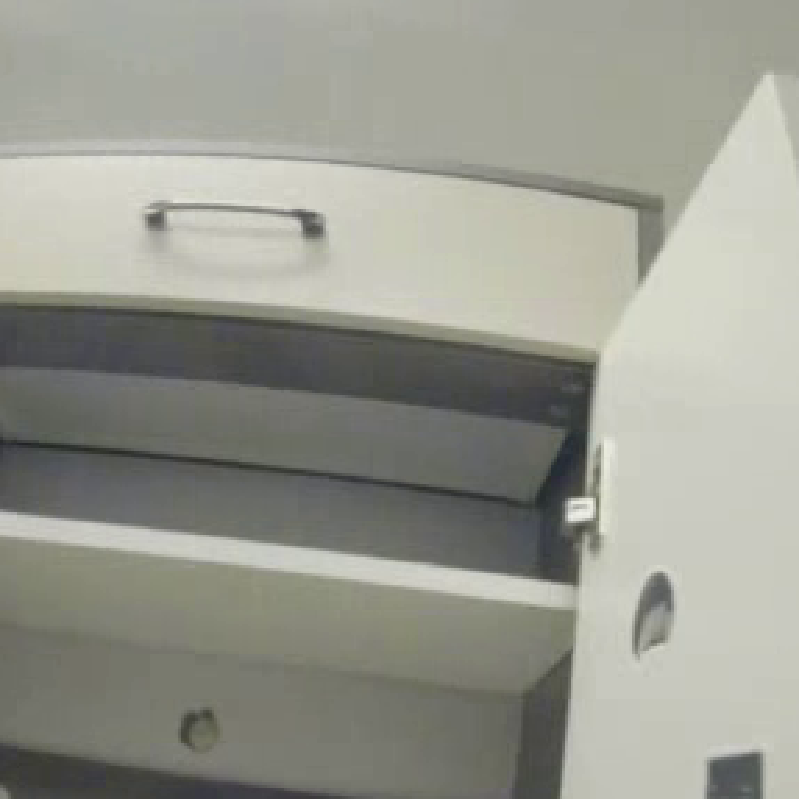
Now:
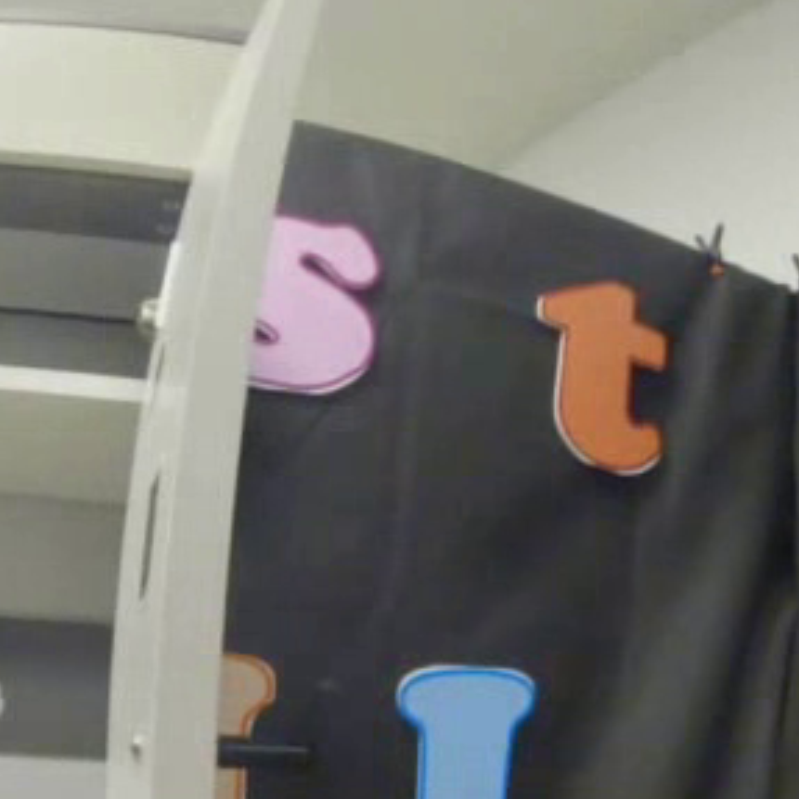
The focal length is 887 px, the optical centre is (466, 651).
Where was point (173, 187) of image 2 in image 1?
[575, 368]
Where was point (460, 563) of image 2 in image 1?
out of view
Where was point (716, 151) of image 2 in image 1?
out of view
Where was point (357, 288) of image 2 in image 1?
hidden
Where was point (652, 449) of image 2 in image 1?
out of view
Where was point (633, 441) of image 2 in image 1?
out of view
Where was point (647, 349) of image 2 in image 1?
out of view
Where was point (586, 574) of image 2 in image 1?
out of view
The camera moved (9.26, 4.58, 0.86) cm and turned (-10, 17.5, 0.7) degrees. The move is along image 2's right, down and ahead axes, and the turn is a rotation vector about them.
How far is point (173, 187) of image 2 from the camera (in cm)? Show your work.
Same point in image 1: (575, 368)
Lens distortion: too large to triangulate
Estimated depth ≈ 45.5 cm
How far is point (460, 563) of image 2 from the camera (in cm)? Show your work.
Same point in image 1: out of view, so can't triangulate
Estimated depth ≈ 88.6 cm
